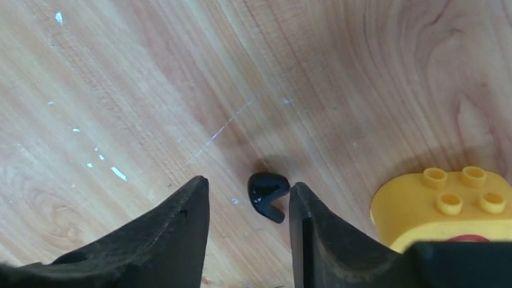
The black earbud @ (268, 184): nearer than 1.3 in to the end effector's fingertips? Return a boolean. True
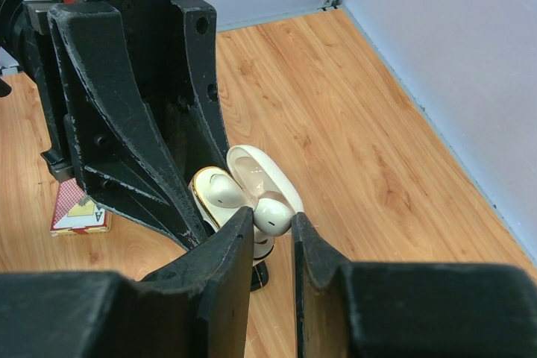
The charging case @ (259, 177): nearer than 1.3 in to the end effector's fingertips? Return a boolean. True
